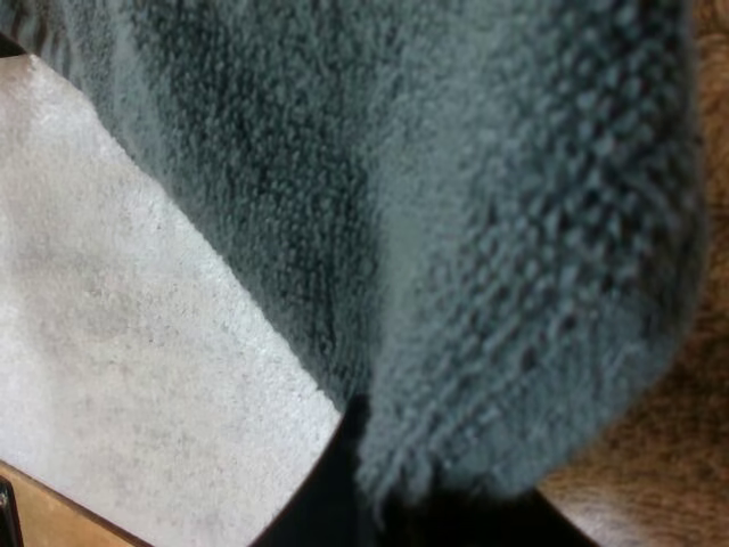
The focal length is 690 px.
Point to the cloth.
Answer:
(478, 228)

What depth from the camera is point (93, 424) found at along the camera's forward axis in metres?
0.292

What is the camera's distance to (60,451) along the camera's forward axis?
32.2 cm

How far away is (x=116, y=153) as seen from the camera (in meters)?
0.242

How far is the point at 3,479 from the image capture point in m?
0.369

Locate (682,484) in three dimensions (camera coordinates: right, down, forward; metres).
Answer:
(0.056, 0.037, 0.127)

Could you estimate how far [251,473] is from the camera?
219 millimetres

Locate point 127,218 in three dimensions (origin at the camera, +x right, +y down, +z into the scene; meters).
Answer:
(-0.087, -0.023, 0.246)

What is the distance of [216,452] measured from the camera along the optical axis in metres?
0.231

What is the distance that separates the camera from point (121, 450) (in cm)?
28.0

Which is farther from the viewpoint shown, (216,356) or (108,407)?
(108,407)

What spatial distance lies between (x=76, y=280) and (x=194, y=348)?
8.2 cm

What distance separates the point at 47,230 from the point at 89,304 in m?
0.042

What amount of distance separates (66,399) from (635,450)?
0.839ft

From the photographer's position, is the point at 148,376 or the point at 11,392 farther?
the point at 11,392

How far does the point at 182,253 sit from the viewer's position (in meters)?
0.225

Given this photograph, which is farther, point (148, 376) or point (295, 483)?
point (148, 376)

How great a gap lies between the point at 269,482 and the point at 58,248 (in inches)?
5.70
